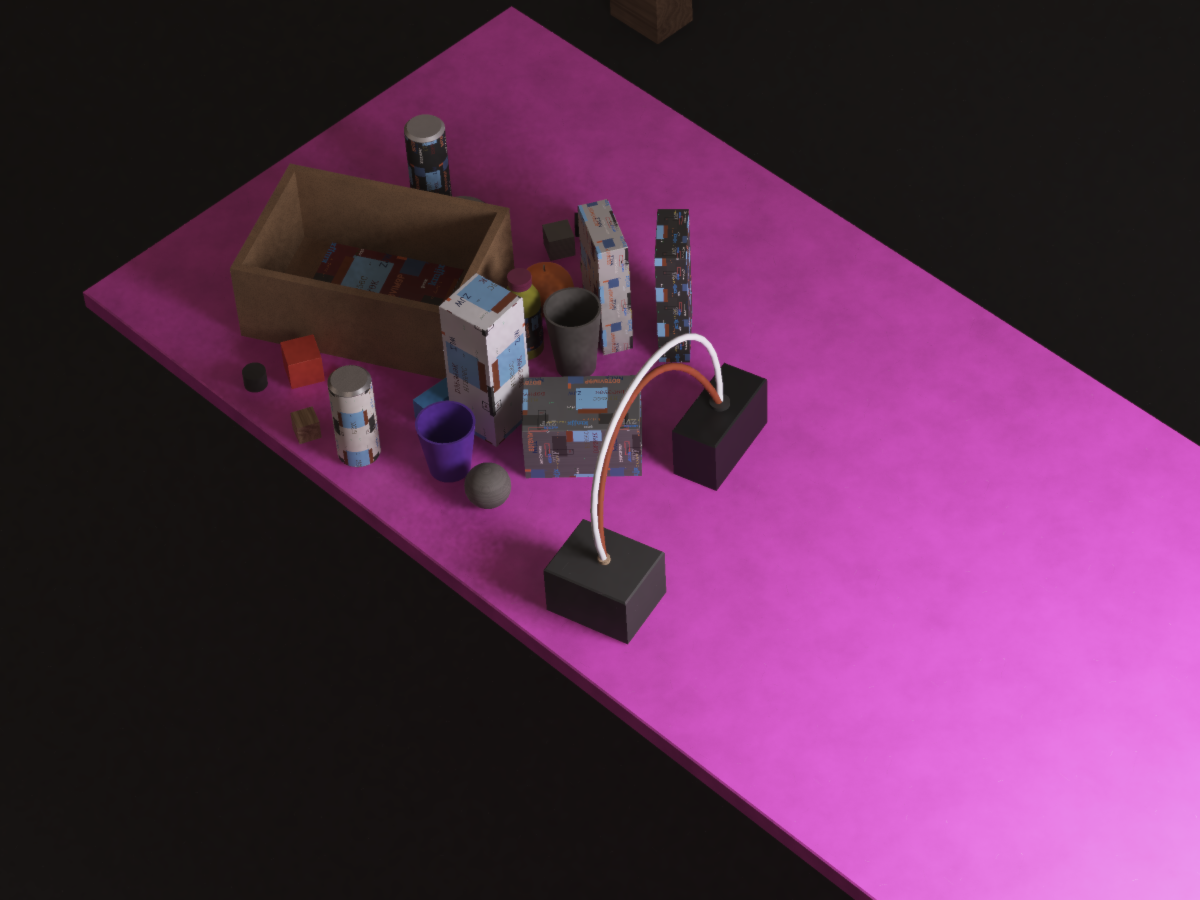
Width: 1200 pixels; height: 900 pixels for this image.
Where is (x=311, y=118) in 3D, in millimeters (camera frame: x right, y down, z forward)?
(-492, -565, 5919)

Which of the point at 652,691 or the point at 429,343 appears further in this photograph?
the point at 429,343

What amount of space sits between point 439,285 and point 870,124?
1.59 m

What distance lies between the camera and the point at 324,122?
591.0 cm

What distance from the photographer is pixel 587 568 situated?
13.251 feet

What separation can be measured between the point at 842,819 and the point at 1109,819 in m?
0.30

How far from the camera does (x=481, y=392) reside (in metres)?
4.22

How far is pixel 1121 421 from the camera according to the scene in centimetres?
426.2

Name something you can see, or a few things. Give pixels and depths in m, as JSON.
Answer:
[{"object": "block", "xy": [302, 361], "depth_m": 4.331}]

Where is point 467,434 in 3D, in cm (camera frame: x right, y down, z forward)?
(-16.0, -1.9, 418.5)

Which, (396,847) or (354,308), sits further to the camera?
(396,847)

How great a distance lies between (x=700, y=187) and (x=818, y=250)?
195mm

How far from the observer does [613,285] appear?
4290 mm

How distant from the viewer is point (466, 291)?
417.3 centimetres

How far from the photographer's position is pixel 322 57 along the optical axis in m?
6.02

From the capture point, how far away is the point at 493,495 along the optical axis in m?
4.17

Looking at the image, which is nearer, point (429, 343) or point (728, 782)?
point (728, 782)

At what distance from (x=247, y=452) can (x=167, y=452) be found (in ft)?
0.41
